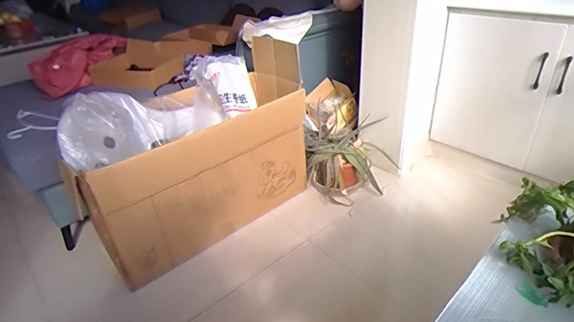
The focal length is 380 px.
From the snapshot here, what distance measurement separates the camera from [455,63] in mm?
1574

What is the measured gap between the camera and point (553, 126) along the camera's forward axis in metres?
1.381

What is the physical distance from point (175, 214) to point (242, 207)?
28.2 centimetres

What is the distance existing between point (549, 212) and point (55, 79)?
1.848 metres

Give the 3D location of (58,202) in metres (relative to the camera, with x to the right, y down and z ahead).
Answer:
(-0.798, 0.144, 1.311)

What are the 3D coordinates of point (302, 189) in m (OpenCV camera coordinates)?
(0.066, 0.122, 1.619)

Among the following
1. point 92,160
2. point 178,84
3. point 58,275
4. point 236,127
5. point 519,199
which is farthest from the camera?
point 178,84

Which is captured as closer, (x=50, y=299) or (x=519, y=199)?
(x=519, y=199)

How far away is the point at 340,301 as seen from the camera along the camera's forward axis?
1.227 metres

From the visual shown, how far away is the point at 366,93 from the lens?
1617 mm

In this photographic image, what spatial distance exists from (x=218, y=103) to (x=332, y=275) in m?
0.788

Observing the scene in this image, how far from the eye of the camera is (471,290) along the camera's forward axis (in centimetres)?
57.8

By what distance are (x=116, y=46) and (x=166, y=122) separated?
71.9 centimetres

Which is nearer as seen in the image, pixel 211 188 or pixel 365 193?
pixel 211 188

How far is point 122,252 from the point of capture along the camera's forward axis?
3.786 feet

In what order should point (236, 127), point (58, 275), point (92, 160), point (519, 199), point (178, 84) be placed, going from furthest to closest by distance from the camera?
point (178, 84), point (58, 275), point (236, 127), point (92, 160), point (519, 199)

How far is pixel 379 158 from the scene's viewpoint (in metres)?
1.693

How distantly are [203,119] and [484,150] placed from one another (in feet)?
3.938

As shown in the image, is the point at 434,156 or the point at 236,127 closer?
the point at 236,127

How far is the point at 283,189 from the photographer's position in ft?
5.075

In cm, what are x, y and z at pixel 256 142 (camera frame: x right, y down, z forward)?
(-10.9, -6.5, 132.9)

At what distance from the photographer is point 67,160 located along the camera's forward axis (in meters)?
1.002
